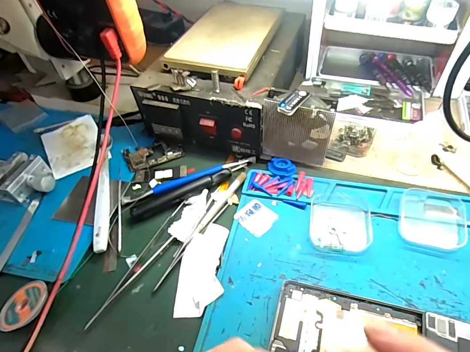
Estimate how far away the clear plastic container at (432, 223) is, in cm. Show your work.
Edge pixels: (398, 222), (467, 222)
Actual size: about 7.5 cm
Apparent size = 467 - 398 = 69 px
Focal length: about 300 px
Depth = focal length * actual size / apparent size = 300 * 7.5 / 69 = 32.6 cm
